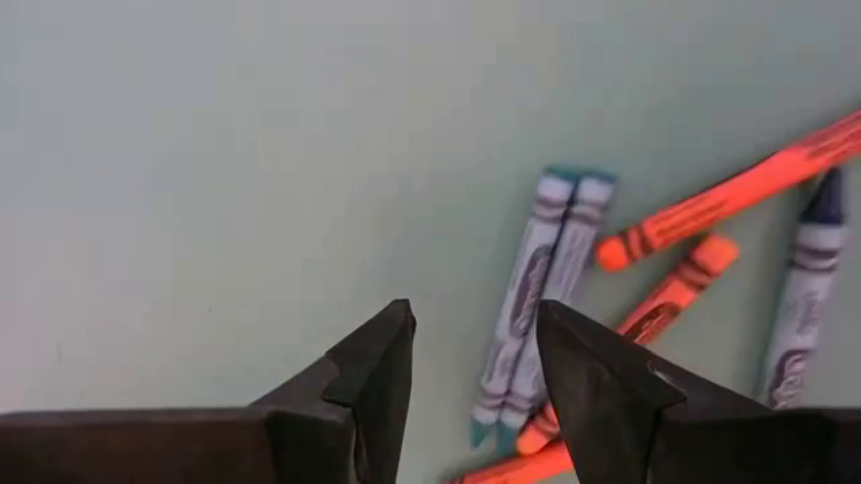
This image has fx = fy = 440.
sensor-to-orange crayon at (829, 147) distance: 3.9 inches
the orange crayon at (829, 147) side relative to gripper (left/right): right
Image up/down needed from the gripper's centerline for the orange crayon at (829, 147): up
